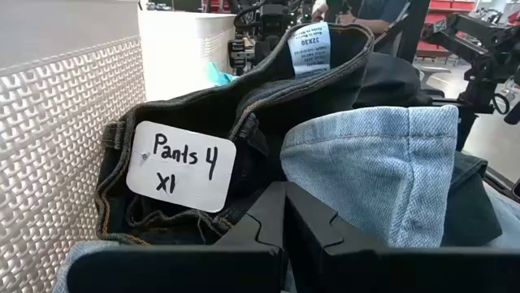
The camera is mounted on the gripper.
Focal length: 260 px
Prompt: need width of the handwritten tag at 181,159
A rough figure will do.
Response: 51 mm

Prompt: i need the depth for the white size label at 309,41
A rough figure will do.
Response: 192 mm

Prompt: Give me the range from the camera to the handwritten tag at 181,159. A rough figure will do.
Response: 128 mm

